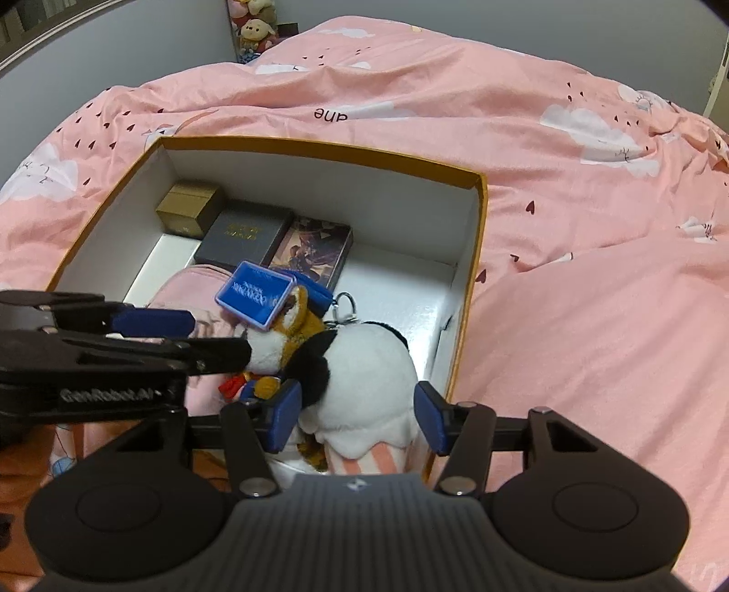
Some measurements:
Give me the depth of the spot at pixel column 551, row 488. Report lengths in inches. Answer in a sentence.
The estimated depth of the spot at pixel column 551, row 488 from the camera is 2 inches.
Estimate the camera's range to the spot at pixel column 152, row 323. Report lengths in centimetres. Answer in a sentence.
The distance between the lens and the spot at pixel column 152, row 323 is 18 centimetres.
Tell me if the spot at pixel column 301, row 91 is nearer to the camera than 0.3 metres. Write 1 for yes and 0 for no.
0
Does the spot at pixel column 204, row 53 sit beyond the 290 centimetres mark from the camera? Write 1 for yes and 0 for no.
0
